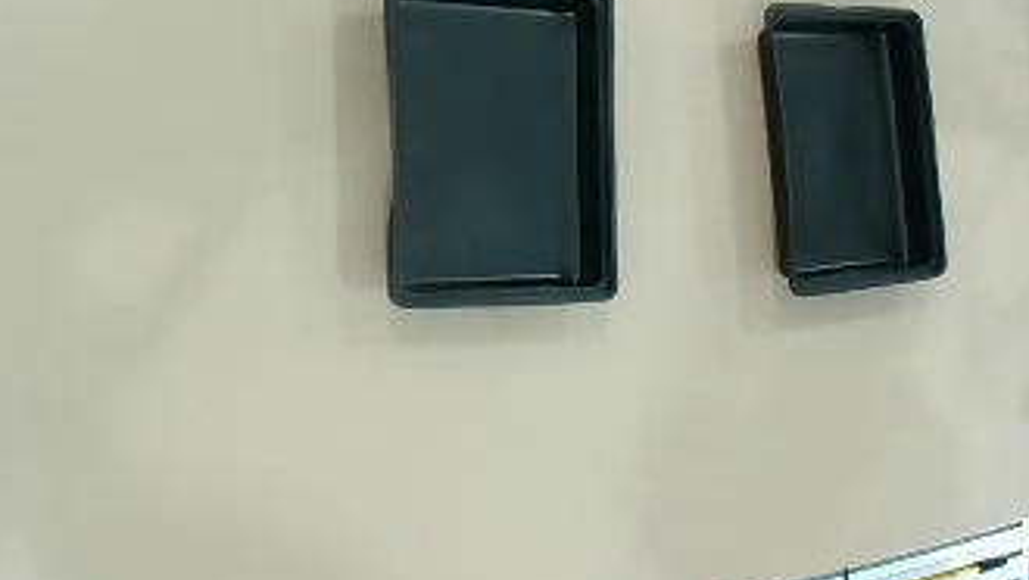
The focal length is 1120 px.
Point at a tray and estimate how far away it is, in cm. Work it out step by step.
Position in the image: (503, 219)
Endpoints: (395, 137), (614, 134)
Size in the image = sqrt((614 - 395)**2 + (137 - 134)**2) = 219 px
Physical size ~ 12.9 cm
Depth = focal length * physical size / size in the image = 1120 * 12.9 / 219 = 66.0 cm
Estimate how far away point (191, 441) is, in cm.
59.9
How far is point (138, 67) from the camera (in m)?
0.58
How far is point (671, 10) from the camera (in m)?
0.70
